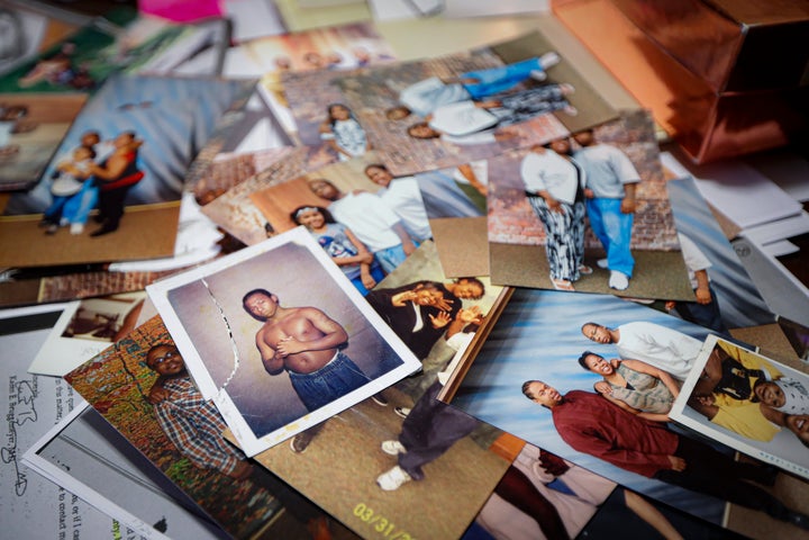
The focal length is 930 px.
closer one (the photo of family group seen at (444,107), the spot at (575,317)) ... The spot at (575,317).
estimated depth of the photo of men against brick wall seen at (587,214) ... 46 cm.
spatial distance the polaroid photo seen at (279,338) to the photo of men against brick wall seen at (587,214) ... 16 cm.
depth at the polaroid photo seen at (279,338) ... 42 cm.
viewer distance to the spot at (29,413) ... 41 cm.
depth to the spot at (643,421) ... 39 cm.
distance from the photo of family group seen at (444,107) to the spot at (288,405) ... 20 cm.
